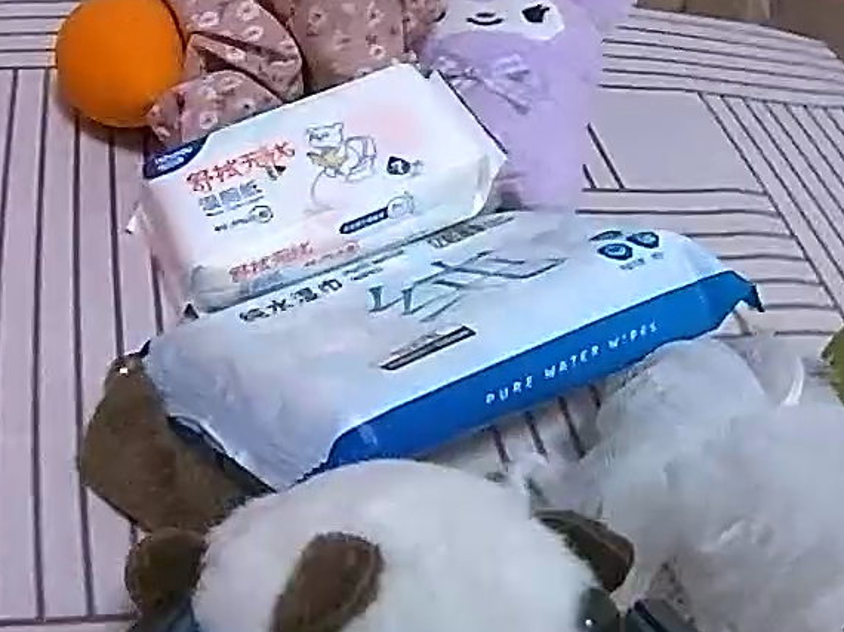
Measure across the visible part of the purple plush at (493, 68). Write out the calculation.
Physical size ~ 5.3 cm
Opposite edges: (424, 49), (595, 97)
Size in pixels = sqrt((595 - 424)**2 + (97 - 49)**2) = 178 px
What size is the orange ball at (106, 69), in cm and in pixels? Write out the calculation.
Physical size ~ 4.0 cm
Opposite edges: (73, 113), (161, 0)
Size in pixels = sqrt((161 - 73)**2 + (113 - 0)**2) = 143 px
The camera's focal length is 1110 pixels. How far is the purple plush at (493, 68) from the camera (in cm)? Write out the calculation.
Depth = focal length * physical size / size in pixels = 1110 * 5.3 / 178 = 33.1 cm
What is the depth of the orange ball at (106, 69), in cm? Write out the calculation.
Depth = focal length * physical size / size in pixels = 1110 * 4.0 / 143 = 31.0 cm
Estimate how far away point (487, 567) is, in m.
0.146
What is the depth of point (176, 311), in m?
0.269
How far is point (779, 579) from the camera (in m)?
0.196
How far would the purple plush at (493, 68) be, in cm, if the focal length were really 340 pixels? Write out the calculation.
Depth = focal length * physical size / size in pixels = 340 * 5.3 / 178 = 10.1 cm
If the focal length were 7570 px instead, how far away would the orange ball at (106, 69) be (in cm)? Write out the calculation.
Depth = focal length * physical size / size in pixels = 7570 * 4.0 / 143 = 211.7 cm
